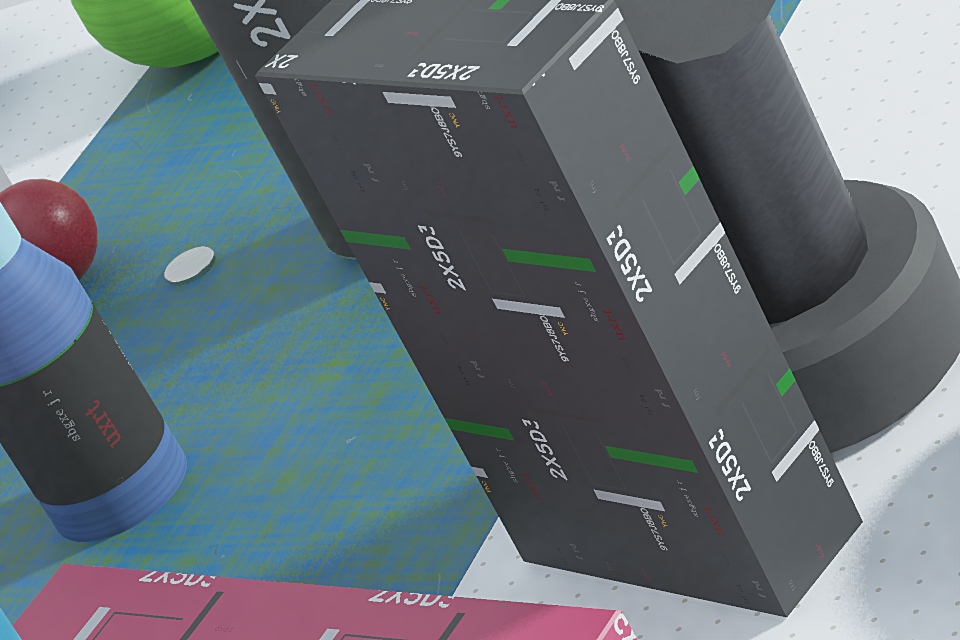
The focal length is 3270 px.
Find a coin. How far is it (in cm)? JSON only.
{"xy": [189, 266], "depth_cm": 108.8}
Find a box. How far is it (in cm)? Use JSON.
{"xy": [566, 291], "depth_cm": 77.4}
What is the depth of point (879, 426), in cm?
85.2
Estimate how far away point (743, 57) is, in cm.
81.8
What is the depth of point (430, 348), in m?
0.832
